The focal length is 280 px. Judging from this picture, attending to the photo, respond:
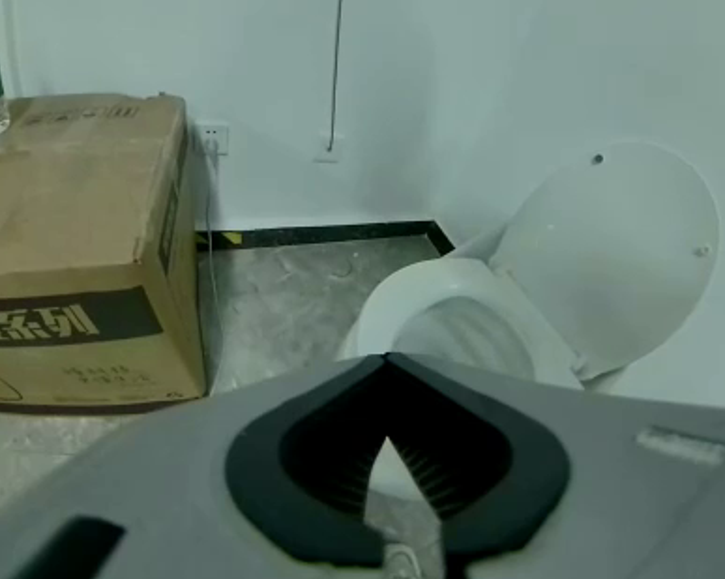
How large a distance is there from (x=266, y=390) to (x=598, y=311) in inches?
22.34

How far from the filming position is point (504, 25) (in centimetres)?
55.6

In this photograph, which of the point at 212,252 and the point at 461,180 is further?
the point at 461,180

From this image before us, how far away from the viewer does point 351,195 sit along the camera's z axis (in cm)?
95.4

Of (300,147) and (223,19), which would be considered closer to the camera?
(223,19)

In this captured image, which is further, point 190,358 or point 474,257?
point 474,257

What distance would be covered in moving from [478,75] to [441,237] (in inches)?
26.90

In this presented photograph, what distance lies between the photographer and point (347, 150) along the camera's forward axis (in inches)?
31.27

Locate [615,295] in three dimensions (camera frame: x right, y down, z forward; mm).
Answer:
(441, 33, 404)

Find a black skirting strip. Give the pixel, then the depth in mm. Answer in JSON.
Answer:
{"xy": [332, 235], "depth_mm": 1055}

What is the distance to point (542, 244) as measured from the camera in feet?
1.65

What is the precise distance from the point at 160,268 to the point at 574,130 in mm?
1030

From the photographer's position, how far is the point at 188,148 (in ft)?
1.70

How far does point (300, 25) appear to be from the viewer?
1.492ft

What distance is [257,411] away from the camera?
0.08 m

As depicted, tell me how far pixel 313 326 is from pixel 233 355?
0.809 ft

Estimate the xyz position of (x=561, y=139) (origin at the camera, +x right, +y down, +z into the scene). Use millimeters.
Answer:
(615, -431, 669)

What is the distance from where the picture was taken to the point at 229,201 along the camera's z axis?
31.63 inches
